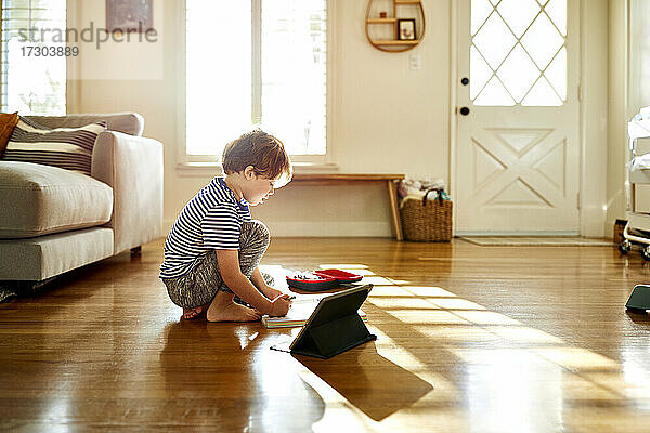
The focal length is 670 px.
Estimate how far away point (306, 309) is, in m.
1.87
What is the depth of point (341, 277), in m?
2.50
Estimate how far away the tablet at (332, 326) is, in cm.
154.3
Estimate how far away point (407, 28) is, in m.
4.97
